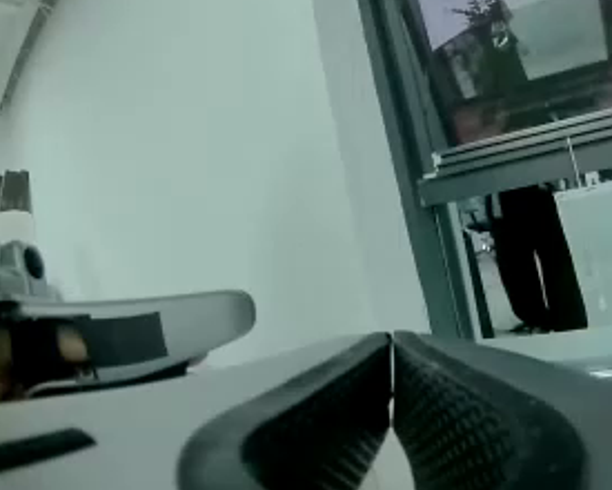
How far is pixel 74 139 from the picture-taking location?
57.70 inches

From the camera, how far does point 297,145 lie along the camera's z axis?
641mm

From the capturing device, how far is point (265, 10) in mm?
624

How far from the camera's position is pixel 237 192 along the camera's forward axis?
77.4 centimetres

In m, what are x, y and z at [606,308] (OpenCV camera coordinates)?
(0.782, 0.217, 0.694)

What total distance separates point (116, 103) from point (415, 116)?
104.4cm

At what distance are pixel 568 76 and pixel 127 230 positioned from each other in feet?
4.610

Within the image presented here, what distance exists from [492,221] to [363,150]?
0.434 meters

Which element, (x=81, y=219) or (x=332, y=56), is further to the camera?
(x=81, y=219)

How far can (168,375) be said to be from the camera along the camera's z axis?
0.153 m

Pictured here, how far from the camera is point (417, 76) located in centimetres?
73.2

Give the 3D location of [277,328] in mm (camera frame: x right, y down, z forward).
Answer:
(-67, 189, 787)

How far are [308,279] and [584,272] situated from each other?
71.7cm

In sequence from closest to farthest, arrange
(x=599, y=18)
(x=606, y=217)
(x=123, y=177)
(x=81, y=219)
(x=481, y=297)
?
(x=599, y=18), (x=606, y=217), (x=481, y=297), (x=123, y=177), (x=81, y=219)

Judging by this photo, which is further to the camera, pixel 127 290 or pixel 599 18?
pixel 127 290

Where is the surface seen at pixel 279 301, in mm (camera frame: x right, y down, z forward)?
(-59, 124, 762)

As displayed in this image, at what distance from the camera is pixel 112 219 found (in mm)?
1263

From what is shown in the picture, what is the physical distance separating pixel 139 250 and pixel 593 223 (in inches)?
54.24

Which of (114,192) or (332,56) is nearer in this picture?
(332,56)

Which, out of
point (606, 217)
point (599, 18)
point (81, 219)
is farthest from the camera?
point (81, 219)

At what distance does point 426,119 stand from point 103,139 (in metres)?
1.196

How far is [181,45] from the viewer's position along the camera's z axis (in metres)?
0.826

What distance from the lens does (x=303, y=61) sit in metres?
0.592
